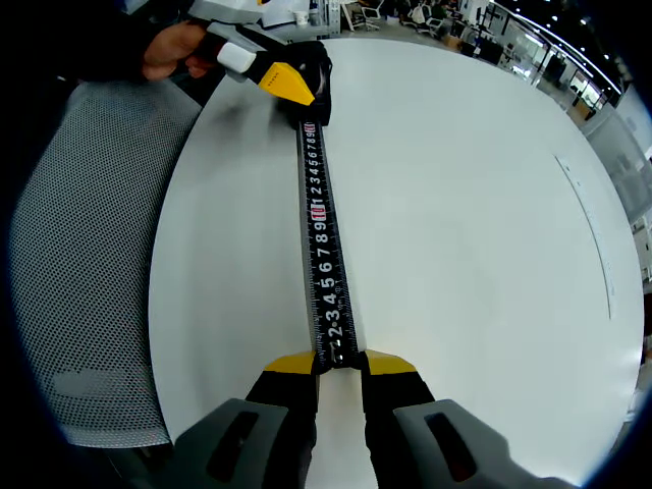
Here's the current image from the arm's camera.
### Calculate the distance from the numbered blade seen at (x=324, y=255) to the case seen at (x=316, y=76). I need it in inches. Tell me briefly.
Somewhere around 6.4 inches.

### Calculate the distance from the surface at (x=188, y=233) to the surface at (x=307, y=132). I need it in inches. Tell me briefly.
Somewhere around 5.5 inches.

### Calculate the distance from the surface at (x=507, y=180) to the surface at (x=195, y=215). I need it in inches. Tell me briefly.
Somewhere around 12.6 inches.

### Calculate the distance from the surface at (x=346, y=192) to the surface at (x=471, y=325). I need it in inches. Tell me briefly.
Somewhere around 5.5 inches.

### How much distance separates the camera from the case seen at (x=316, y=76)? I need it in inches. Tell me briefly.
Maybe 5.9 inches.

### How far does the camera sit from the numbered blade seen at (x=324, y=255)? I need it in inches. Tell me briefly.
That's 5.2 inches.

